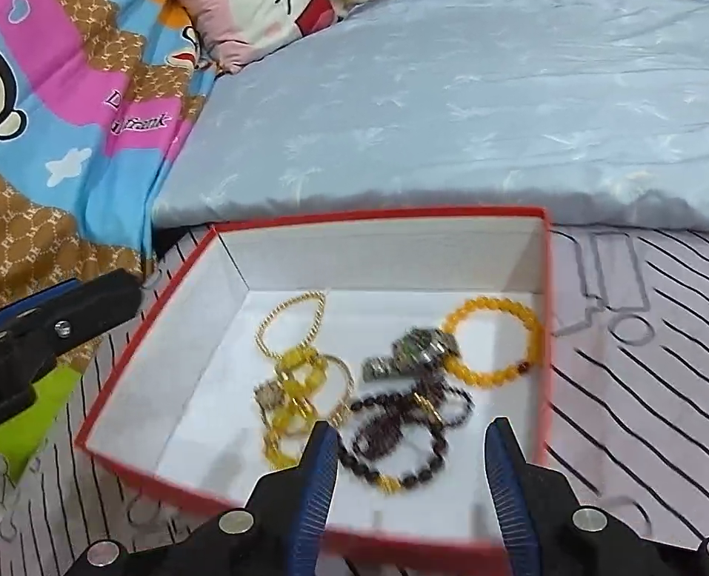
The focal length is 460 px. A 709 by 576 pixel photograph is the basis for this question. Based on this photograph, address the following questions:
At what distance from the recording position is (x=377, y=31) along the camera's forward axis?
2.484 feet

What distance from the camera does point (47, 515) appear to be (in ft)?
0.81

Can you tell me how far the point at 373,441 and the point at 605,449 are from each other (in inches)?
4.63

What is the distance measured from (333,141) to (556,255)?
0.785 ft

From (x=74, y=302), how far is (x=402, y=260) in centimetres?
20.2

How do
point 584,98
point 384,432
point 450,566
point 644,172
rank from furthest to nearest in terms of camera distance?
1. point 584,98
2. point 644,172
3. point 384,432
4. point 450,566

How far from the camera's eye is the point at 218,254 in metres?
0.33

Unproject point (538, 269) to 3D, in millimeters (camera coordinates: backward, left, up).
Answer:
(-259, -109, 12)

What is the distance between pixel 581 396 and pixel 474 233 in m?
0.11

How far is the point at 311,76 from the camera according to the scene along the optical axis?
618 millimetres

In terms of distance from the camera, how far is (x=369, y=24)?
814 millimetres

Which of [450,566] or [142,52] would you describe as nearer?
[450,566]

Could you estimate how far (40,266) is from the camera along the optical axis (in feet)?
1.32

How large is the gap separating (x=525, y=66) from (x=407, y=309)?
0.38m

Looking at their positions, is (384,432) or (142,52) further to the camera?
(142,52)

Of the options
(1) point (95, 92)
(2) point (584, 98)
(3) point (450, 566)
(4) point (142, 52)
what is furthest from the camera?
(4) point (142, 52)

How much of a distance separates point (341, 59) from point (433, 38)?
0.15m

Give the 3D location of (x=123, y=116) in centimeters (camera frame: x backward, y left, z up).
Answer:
(-56.3, 33.3, 24.6)

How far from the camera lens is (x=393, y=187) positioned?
34.3cm

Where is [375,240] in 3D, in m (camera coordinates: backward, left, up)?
(-0.285, -0.013, 0.029)

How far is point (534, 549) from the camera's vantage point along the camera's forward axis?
0.219ft

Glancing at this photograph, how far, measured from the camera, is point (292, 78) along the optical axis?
640mm

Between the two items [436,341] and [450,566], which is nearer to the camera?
[450,566]
